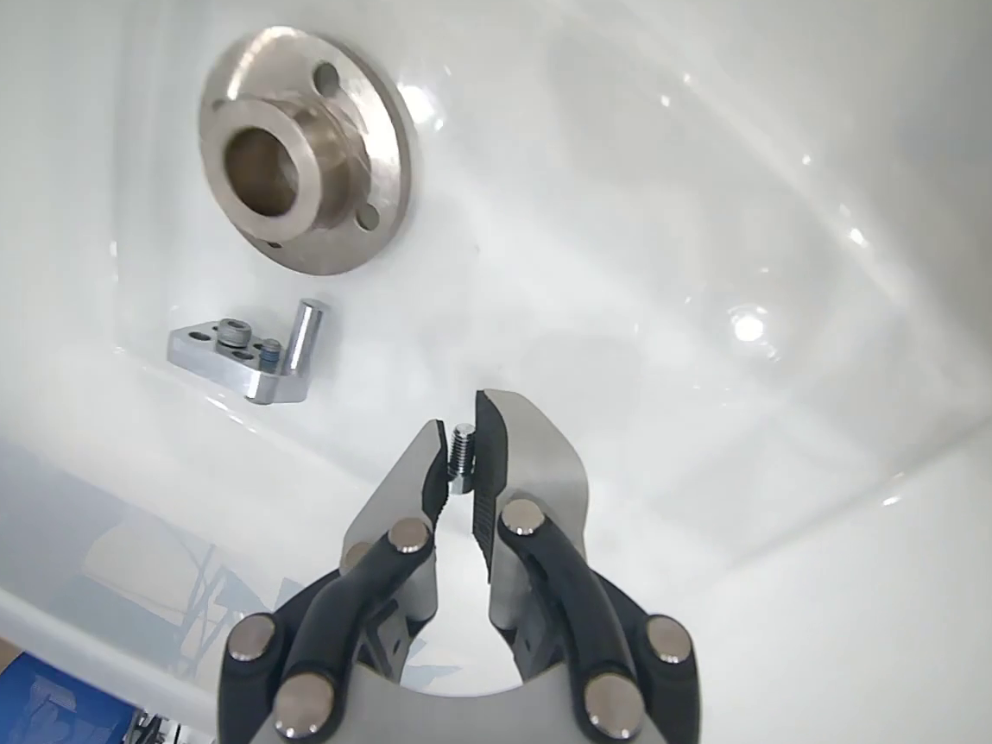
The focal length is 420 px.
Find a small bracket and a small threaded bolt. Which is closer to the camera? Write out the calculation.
Small bracket: at (241, 356), depth ≈ 14.1 cm
Small threaded bolt: at (458, 463), depth ≈ 11.9 cm
Comparison: 11.9 < 14.1
Answer: small threaded bolt
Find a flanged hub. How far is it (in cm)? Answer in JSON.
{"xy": [309, 173], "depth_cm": 9.5}
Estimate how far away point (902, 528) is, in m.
0.151
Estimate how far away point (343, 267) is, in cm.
12.3
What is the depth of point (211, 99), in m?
0.104
